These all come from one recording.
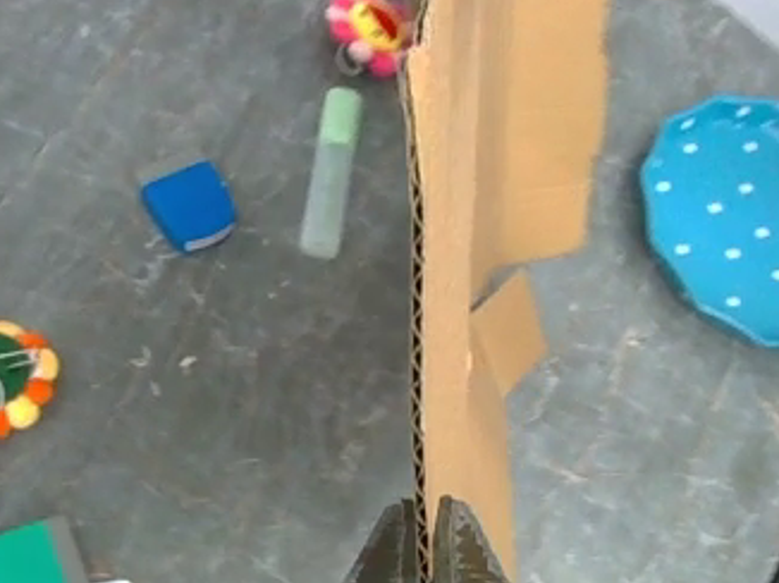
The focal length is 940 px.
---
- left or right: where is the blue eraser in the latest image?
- left
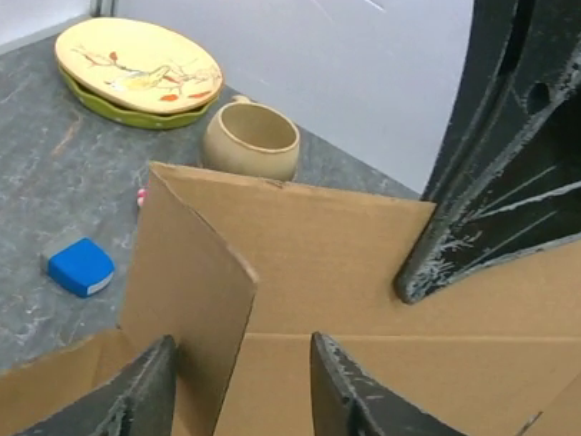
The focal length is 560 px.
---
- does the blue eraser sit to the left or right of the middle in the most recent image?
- left
